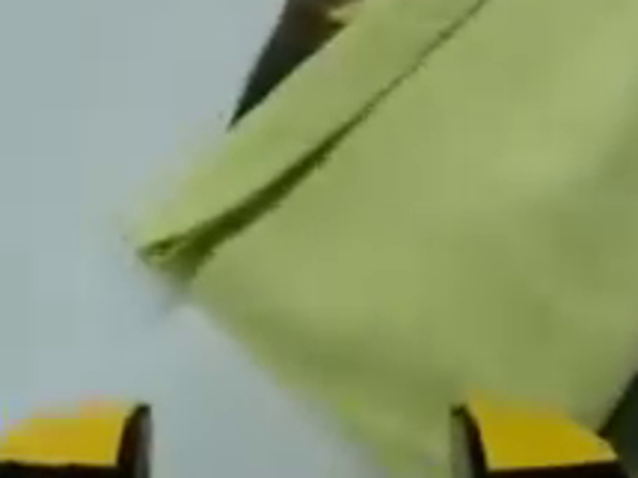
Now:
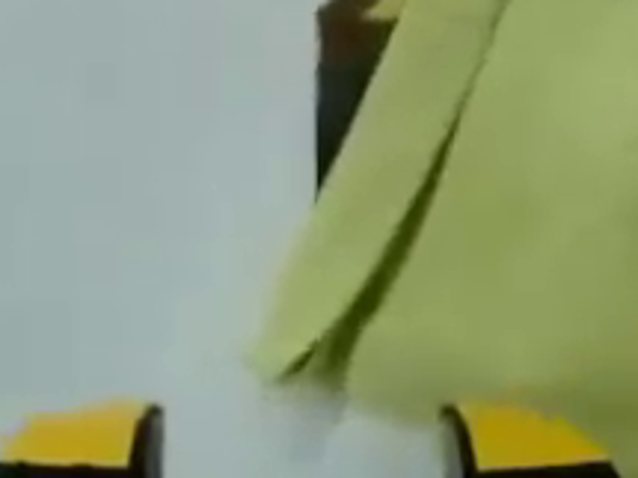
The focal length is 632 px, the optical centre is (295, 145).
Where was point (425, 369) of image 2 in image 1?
[260, 289]
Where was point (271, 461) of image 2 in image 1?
[106, 324]
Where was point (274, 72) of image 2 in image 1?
[236, 24]
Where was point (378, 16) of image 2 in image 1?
[335, 15]
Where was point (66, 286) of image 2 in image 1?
out of view
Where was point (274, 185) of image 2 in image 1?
[198, 110]
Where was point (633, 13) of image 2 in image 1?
[541, 93]
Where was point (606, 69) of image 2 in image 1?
[499, 125]
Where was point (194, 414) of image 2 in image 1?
[60, 264]
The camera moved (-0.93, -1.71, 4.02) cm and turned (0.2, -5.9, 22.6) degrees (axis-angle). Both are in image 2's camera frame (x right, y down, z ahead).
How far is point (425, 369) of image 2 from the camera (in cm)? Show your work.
Same point in image 1: (260, 289)
Lens distortion: too large to triangulate
Estimated depth: about 17.8 cm
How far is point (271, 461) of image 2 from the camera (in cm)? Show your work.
Same point in image 1: (106, 324)
Lens distortion: too large to triangulate
Estimated depth: about 18.6 cm
